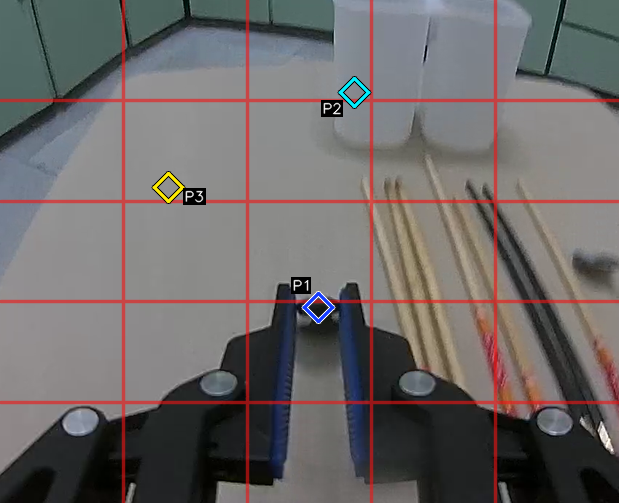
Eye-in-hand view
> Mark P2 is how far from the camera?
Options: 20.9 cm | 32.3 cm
32.3 cm
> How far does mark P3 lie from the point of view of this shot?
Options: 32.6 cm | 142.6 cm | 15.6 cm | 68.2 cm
32.6 cm
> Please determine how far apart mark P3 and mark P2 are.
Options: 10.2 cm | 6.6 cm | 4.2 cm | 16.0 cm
16.0 cm
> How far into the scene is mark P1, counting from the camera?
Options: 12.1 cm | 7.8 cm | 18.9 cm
18.9 cm
